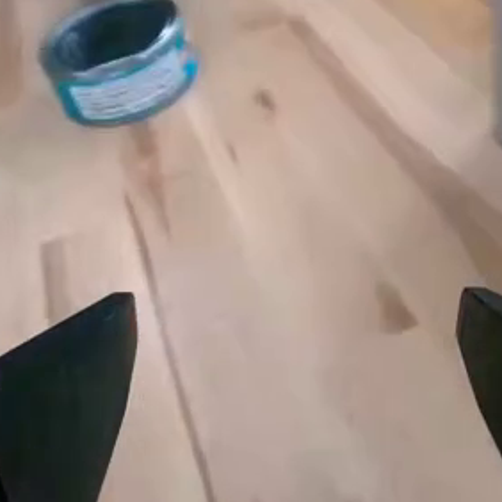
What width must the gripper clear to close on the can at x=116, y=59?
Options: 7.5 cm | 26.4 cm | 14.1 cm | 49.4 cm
7.5 cm
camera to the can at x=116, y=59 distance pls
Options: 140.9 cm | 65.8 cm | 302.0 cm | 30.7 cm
30.7 cm
